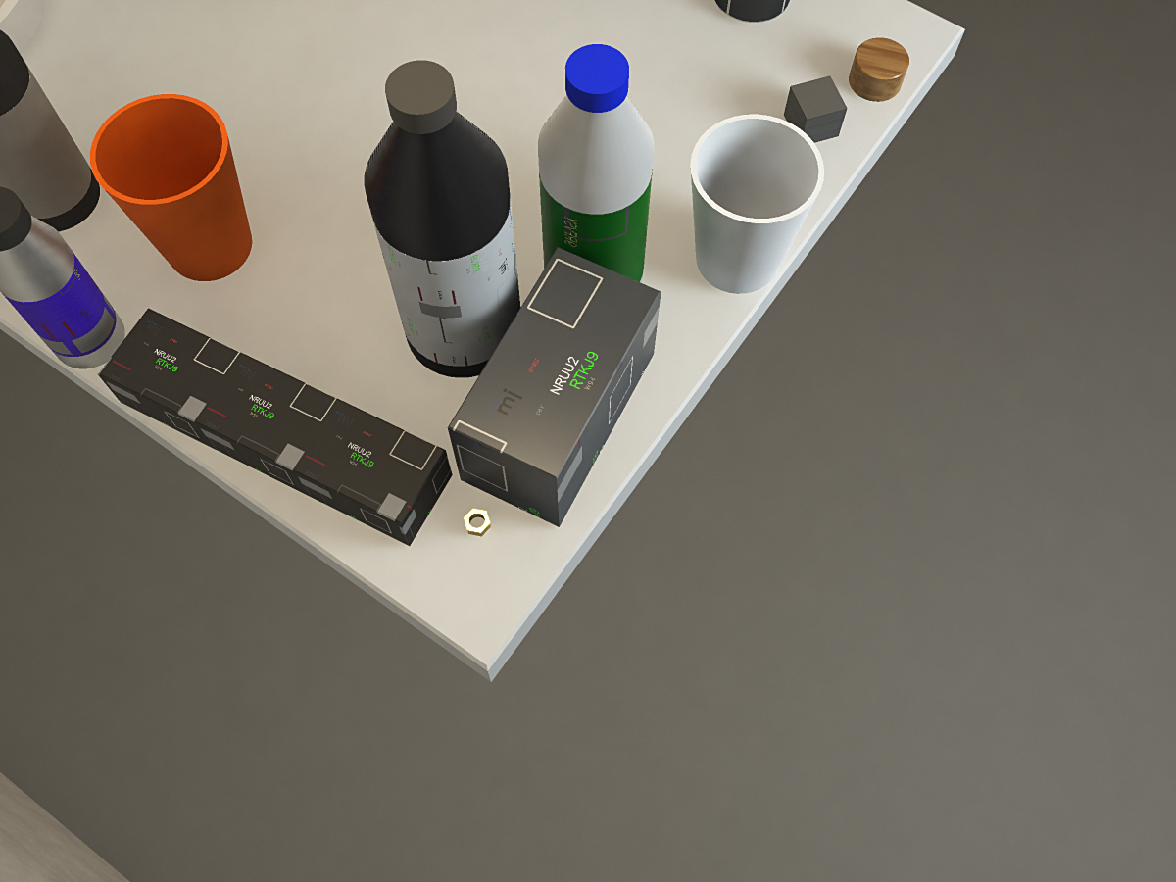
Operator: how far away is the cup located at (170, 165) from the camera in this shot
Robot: It's about 68.7 cm away.
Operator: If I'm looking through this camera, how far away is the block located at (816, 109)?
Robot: About 73.0 cm.
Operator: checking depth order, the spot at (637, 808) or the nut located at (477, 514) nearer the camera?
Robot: The nut located at (477, 514) is closer.
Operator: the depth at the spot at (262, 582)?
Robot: 141.1 cm from the camera.
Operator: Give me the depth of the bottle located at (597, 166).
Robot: Looks like 57.3 cm.
